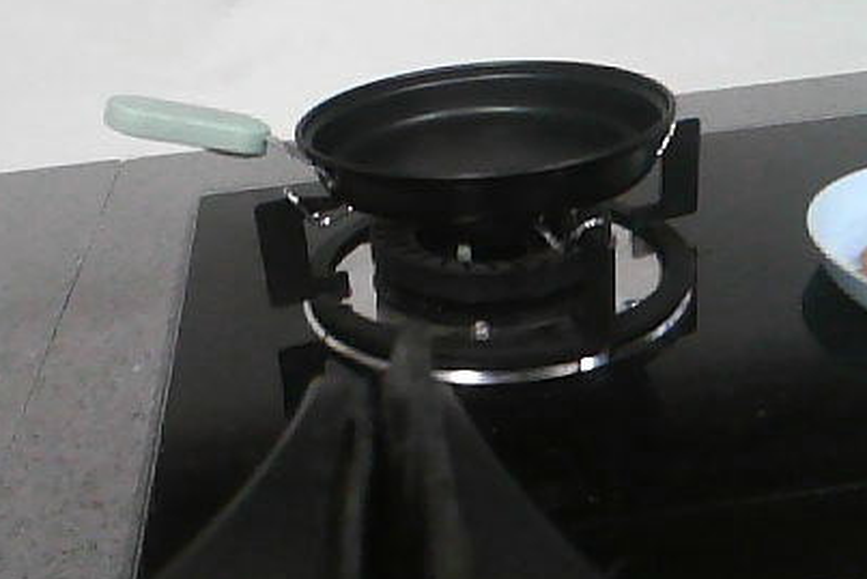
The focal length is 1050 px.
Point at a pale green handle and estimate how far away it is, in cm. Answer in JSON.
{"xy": [138, 117], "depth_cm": 39.9}
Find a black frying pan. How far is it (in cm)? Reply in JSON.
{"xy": [487, 143], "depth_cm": 51.6}
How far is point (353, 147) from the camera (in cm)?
49.7
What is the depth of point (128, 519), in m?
0.367
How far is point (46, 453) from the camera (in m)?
0.409
